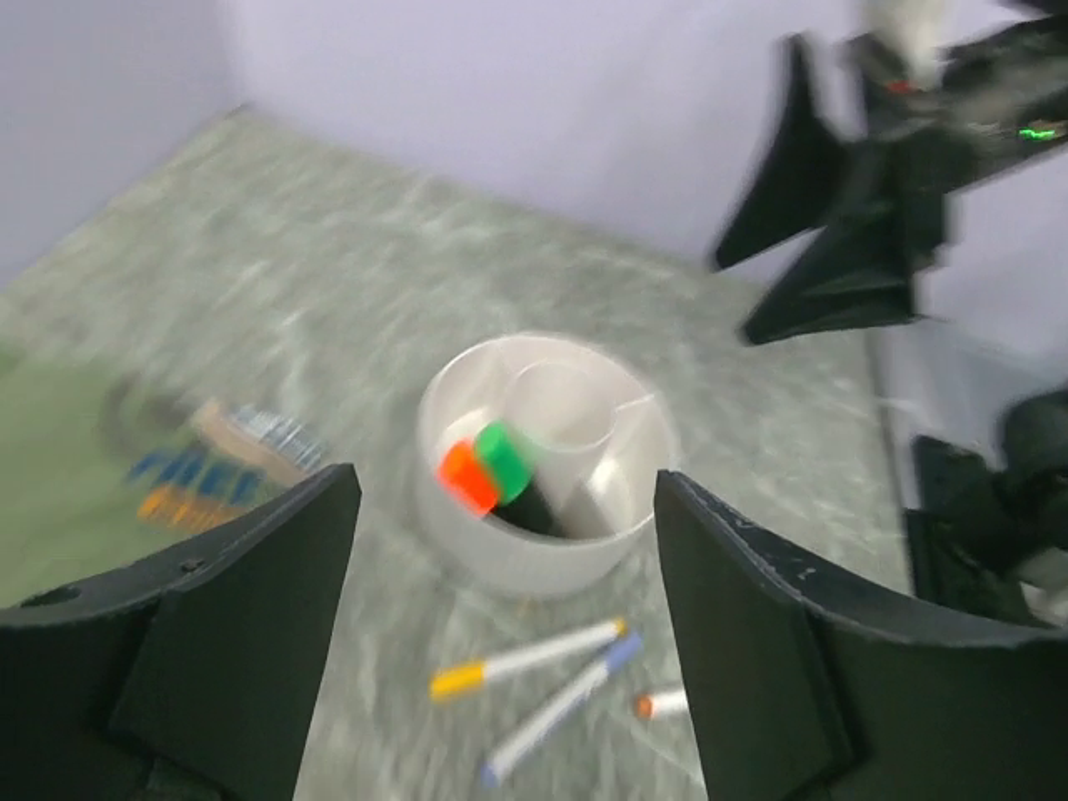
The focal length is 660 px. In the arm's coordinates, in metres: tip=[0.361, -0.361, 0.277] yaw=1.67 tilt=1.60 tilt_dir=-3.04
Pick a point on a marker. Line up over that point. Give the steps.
Marker: at (464, 676)
Going straight down, the gripper lands at: (432, 754)
Error right in the picture ~ 0.014 m
Error up in the picture ~ 0.038 m
Picture right, in the arm's axes = (cos(yaw), sin(yaw)) = (cos(1.67), sin(1.67)) = (-0.099, 0.995)
Picture up, in the arm's axes = (-sin(yaw), cos(yaw)) = (-0.995, -0.099)
Move = error right * picture right + error up * picture up = 0.014 * (-0.099, 0.995) + 0.038 * (-0.995, -0.099) = (-0.039, 0.010) m
Target = tip + move = (0.361, -0.361) + (-0.039, 0.010) = (0.322, -0.351) m
Distance to move = sqrt((-0.039)**2 + 0.010**2) = 0.040 m
Lined up before moving (within 0.02 m)? 0.040 >= 0.02, so no
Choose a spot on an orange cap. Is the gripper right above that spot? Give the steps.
Orange cap: at (461, 471)
Going straight down, the gripper lands at: (432, 754)
Error right in the picture ~ -0.003 m
Error up in the picture ~ 0.116 m
Picture right, in the arm's axes = (cos(yaw), sin(yaw)) = (cos(1.67), sin(1.67)) = (-0.099, 0.995)
Picture up, in the arm's axes = (-sin(yaw), cos(yaw)) = (-0.995, -0.099)
Move = error right * picture right + error up * picture up = -0.003 * (-0.099, 0.995) + 0.116 * (-0.995, -0.099) = (-0.115, -0.014) m
Target = tip + move = (0.361, -0.361) + (-0.115, -0.014) = (0.246, -0.375) m
Distance to move = sqrt((-0.115)**2 + (-0.014)**2) = 0.116 m
Lined up (within 0.02 m)? 0.116 >= 0.02, so no
